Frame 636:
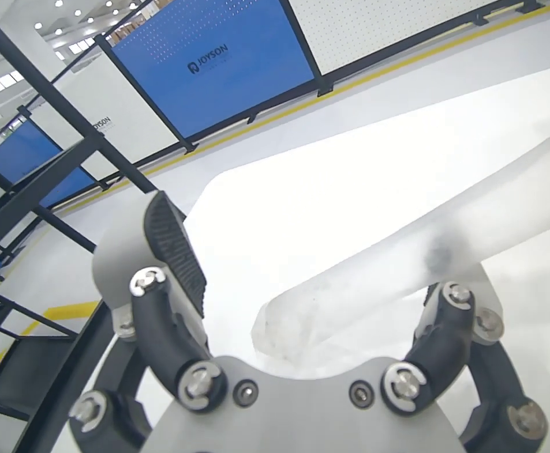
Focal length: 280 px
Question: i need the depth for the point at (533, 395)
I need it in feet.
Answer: 0.4 feet

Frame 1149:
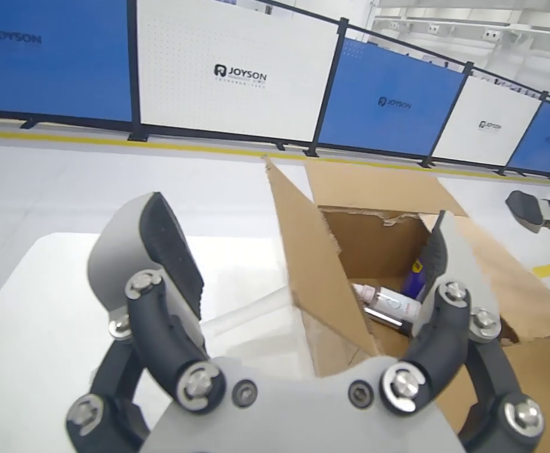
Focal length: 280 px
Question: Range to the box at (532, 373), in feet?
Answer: 0.7 feet

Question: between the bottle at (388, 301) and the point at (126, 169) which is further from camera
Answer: The point at (126, 169)

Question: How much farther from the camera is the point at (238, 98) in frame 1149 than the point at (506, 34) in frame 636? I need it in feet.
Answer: 2.7 feet

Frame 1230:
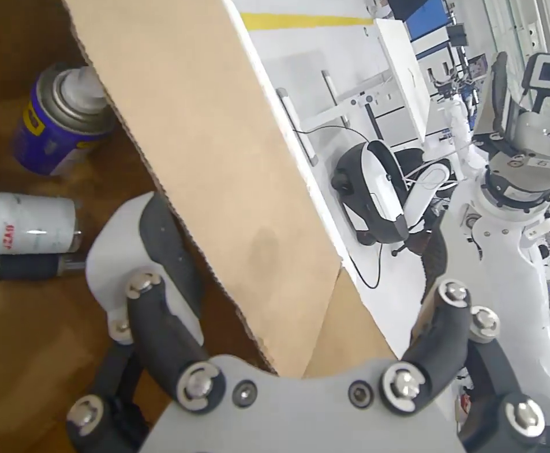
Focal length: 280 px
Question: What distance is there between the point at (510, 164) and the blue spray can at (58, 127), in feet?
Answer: 1.1 feet

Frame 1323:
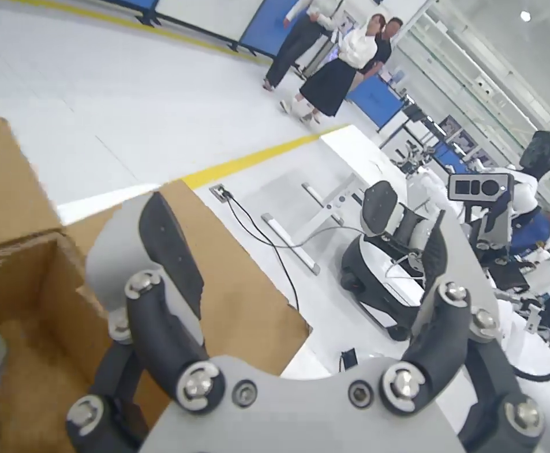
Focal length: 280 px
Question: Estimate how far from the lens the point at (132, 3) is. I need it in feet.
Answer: 7.1 feet

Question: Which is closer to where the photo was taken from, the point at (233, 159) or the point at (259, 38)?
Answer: The point at (233, 159)

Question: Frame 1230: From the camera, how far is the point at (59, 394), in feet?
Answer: 0.7 feet

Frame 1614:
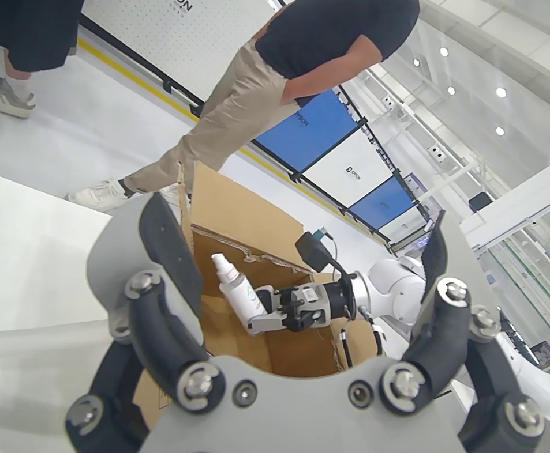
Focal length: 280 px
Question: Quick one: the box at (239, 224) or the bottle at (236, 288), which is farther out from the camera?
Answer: The box

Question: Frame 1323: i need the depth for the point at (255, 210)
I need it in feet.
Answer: 5.9 feet

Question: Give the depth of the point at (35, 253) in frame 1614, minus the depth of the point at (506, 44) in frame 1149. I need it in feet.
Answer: -15.6 feet

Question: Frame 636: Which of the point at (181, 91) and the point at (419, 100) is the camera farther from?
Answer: The point at (181, 91)

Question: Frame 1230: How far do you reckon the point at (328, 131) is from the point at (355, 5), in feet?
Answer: 7.7 feet

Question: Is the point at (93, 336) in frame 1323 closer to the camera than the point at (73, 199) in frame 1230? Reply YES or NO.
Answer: NO

